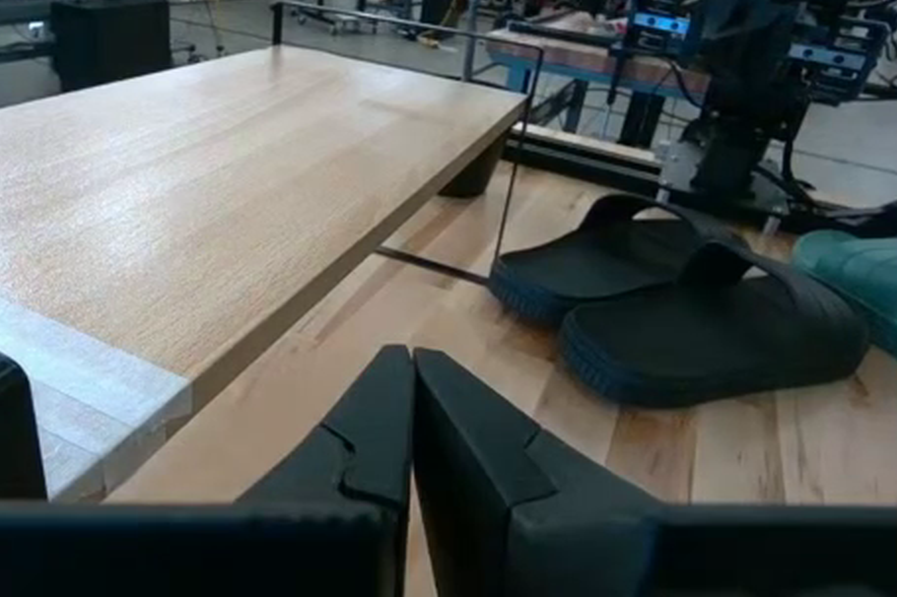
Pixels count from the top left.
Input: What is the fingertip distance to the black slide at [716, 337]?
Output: 0.379 m.
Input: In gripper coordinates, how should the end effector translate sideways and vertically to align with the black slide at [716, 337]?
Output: Right by 0.220 m; down by 0.130 m.
